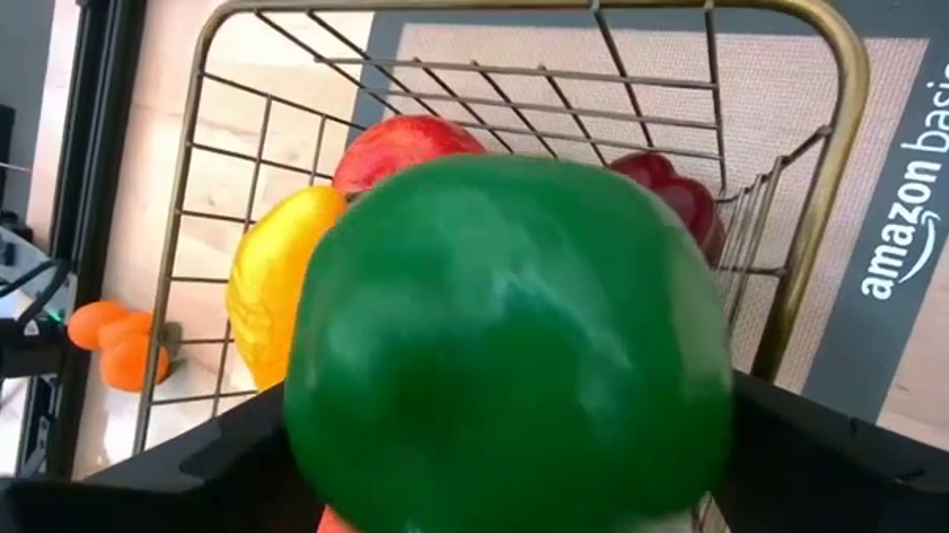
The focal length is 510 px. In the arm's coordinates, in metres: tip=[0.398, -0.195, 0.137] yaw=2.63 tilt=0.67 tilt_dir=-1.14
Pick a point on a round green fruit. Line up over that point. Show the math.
Round green fruit: pixel (506, 354)
Going straight down, the gripper lands at: (655, 332)
Error right in the image ≈ 0.021 m, after correcting for the viewing angle (in raw pixels, the point is left of the landing spot)
Error up in the image ≈ 0.010 m, after correcting for the viewing angle (in raw pixels, the point is below the landing spot)
Image right, in the arm's axes = (cos(yaw), sin(yaw)) = (cos(2.63), sin(2.63)) = (-0.872, 0.490)
Image up, in the arm's axes = (-sin(yaw), cos(yaw)) = (-0.490, -0.872)
Move = error right · image right + error up · image up = 0.021 · (-0.872, 0.490) + 0.010 · (-0.490, -0.872) = (-0.023, 0.002) m
Target = tip + move = (0.398, -0.195) + (-0.023, 0.002) = (0.375, -0.193) m
Distance to move = √((-0.023)² + 0.002²) = 0.023 m
Already lined up (within 0.02 m)? 0.023 ≥ 0.02, so no
